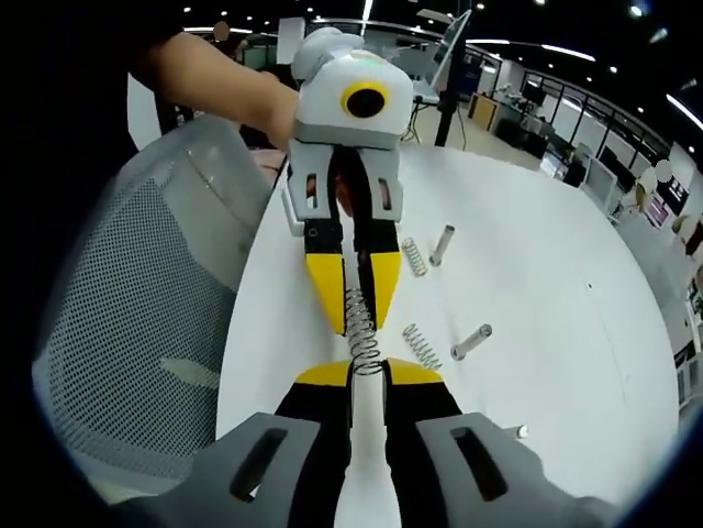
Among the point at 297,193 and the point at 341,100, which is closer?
the point at 341,100

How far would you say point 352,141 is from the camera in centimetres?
14.6

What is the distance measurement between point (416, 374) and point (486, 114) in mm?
5559

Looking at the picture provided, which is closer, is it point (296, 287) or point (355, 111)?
point (355, 111)

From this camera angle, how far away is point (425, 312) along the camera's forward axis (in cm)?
24.0

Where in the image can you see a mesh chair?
(166, 298)

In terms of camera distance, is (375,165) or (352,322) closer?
(352,322)

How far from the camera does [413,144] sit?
57.8 cm

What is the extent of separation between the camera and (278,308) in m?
0.226

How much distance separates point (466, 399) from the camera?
0.576ft

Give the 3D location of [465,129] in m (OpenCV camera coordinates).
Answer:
(2.051, -2.549, 3.737)

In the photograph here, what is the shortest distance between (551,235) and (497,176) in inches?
8.97

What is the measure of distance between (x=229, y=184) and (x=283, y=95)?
163 mm

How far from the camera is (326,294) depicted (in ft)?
0.428

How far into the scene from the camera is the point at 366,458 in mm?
138

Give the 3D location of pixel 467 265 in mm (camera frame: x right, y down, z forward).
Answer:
(144, 9, 292)

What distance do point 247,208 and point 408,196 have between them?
0.263m

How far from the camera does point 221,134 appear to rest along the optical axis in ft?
0.835
